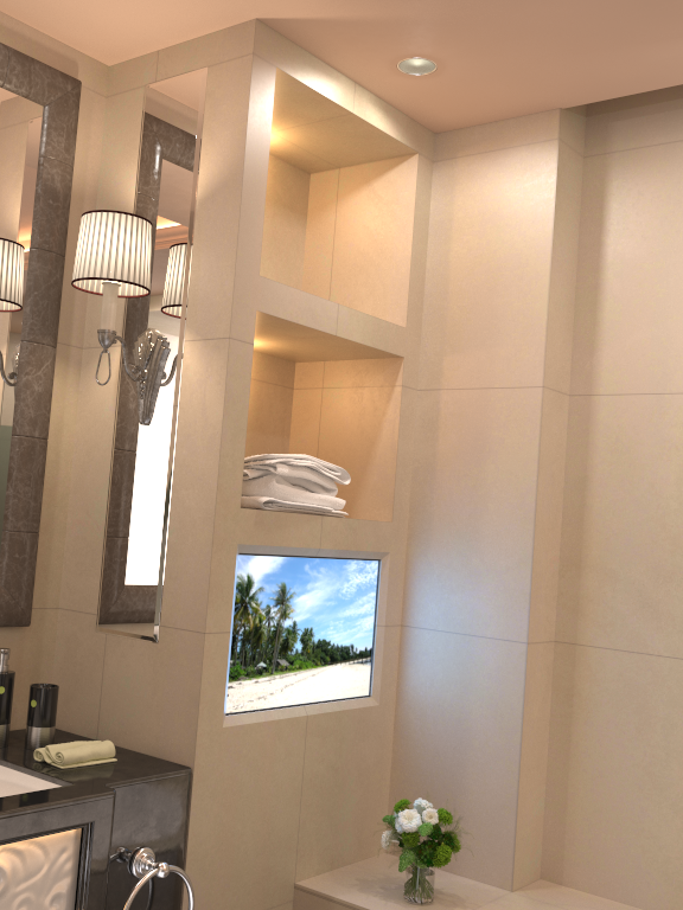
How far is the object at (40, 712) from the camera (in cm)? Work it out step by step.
Edge pixels: (40, 683), (35, 749)
True span ≈ 14.5 cm
Apparent span = √((40 - 35)² + (749 - 683)²) = 66 px
Focal length ≈ 1050 px
Distance from the camera = focal length × true span / apparent span = 1050 × 14.5 / 66 = 230.7 cm
